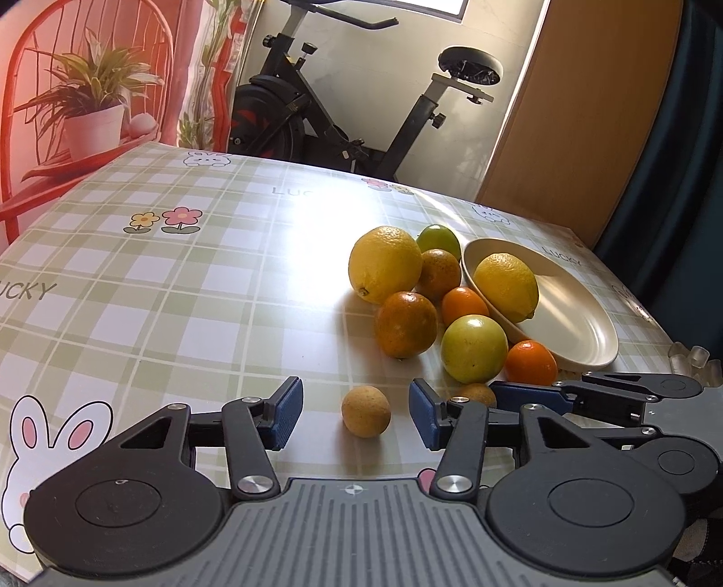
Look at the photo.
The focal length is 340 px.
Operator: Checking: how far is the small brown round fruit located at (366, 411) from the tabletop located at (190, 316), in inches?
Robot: 5.1 inches
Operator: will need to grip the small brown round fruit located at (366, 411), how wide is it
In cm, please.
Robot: 2.5 centimeters
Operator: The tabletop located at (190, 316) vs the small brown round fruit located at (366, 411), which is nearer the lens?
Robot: the small brown round fruit
